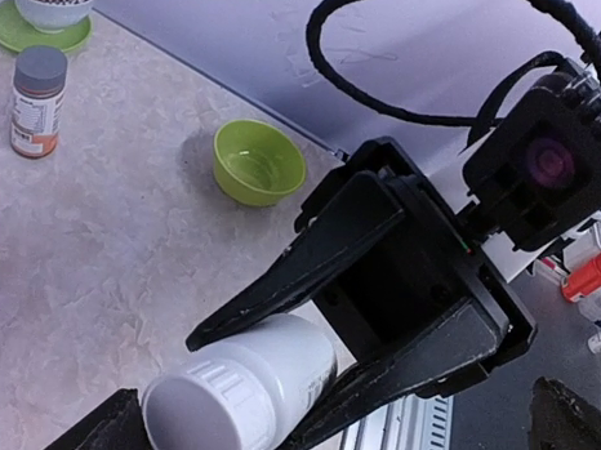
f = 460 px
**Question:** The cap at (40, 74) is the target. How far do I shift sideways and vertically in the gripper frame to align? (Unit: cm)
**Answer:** 25.7 cm to the left, 3.1 cm up

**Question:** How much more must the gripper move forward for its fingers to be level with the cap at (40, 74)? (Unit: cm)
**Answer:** about 28.6 cm

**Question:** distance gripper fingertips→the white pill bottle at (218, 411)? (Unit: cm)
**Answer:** about 2.7 cm

